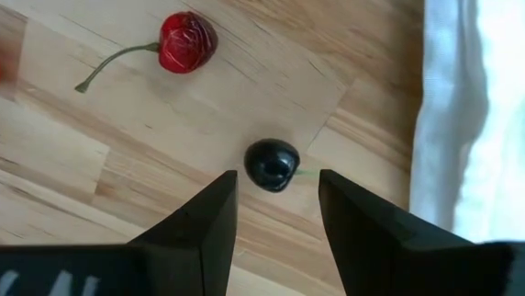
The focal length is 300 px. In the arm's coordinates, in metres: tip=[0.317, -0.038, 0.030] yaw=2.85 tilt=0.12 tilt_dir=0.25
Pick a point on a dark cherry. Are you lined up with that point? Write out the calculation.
Dark cherry: pixel (272, 157)
Spot straight below the gripper: (284, 153)
Gap right in the image ≈ -0.006 m
Gap up in the image ≈ -0.002 m
Image right, in the arm's axes = (cos(yaw), sin(yaw)) = (cos(2.85), sin(2.85)) = (-0.958, 0.287)
Image up, in the arm's axes = (-sin(yaw), cos(yaw)) = (-0.287, -0.958)
Move = gap right × image right + gap up × image up = -0.006 × (-0.958, 0.287) + (-0.002) × (-0.287, -0.958) = (0.006, 0.000) m
New position = tip + move = (0.317, -0.038) + (0.006, 0.000) = (0.323, -0.038) m
Length of the move = √(0.006² + 0.000²) = 0.006 m
Lined up (within 0.02 m)? 0.006 < 0.02, so yes
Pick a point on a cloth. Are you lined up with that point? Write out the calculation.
Cloth: pixel (475, 190)
Spot straight below the gripper: (284, 153)
Gap right in the image ≈ 0.086 m
Gap up in the image ≈ -0.017 m
Image right, in the arm's axes = (cos(yaw), sin(yaw)) = (cos(2.85), sin(2.85)) = (-0.958, 0.287)
Image up, in the arm's axes = (-sin(yaw), cos(yaw)) = (-0.287, -0.958)
Move = gap right × image right + gap up × image up = 0.086 × (-0.958, 0.287) + (-0.017) × (-0.287, -0.958) = (-0.078, 0.041) m
New position = tip + move = (0.317, -0.038) + (-0.078, 0.041) = (0.239, 0.003) m
Length of the move = √((-0.078)² + 0.041²) = 0.088 m
Lined up (within 0.02 m)? 0.088 ≥ 0.02, so no
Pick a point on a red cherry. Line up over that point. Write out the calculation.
Red cherry: pixel (186, 46)
Spot straight below the gripper: (284, 153)
Gap right in the image ≈ -0.039 m
Gap up in the image ≈ 0.045 m
Image right, in the arm's axes = (cos(yaw), sin(yaw)) = (cos(2.85), sin(2.85)) = (-0.958, 0.287)
Image up, in the arm's axes = (-sin(yaw), cos(yaw)) = (-0.287, -0.958)
Move = gap right × image right + gap up × image up = -0.039 × (-0.958, 0.287) + 0.045 × (-0.287, -0.958) = (0.024, -0.054) m
New position = tip + move = (0.317, -0.038) + (0.024, -0.054) = (0.341, -0.092) m
Length of the move = √(0.024² + (-0.054)²) = 0.059 m
Already lined up (within 0.02 m)? 0.059 ≥ 0.02, so no
